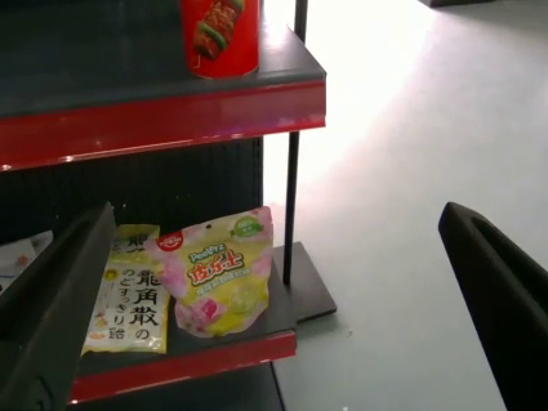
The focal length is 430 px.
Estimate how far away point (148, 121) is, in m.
0.347
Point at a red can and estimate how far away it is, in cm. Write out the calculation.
Pixel: (231, 52)
Edges: (185, 39), (257, 39)
Span in the image = 257 - 185 = 72 px
Actual span ≈ 5.9 cm
Depth = focal length * actual span / span in the image = 430 * 5.9 / 72 = 35.2 cm
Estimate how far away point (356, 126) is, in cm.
201.6
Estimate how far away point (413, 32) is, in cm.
270.5
